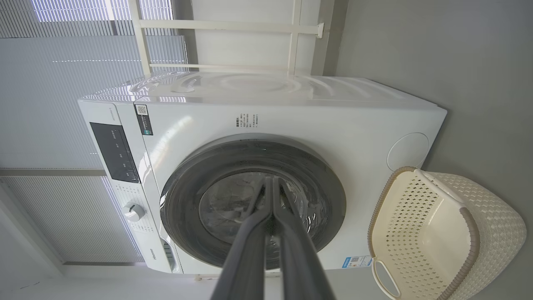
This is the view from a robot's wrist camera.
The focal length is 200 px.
- Tell me how long the control panel is, end to end. No need to be exact.
- It's 15 centimetres long.
- Depth of the control panel from the viewer? No need to be exact.
- It's 46 centimetres away.
- Compute the norm of the vector from the control panel to the door. No need to be exact.
- Around 19 centimetres, point to point.
- Please tell me the depth of the door as seen from the camera. No need to be exact.
- Depth: 48 centimetres.
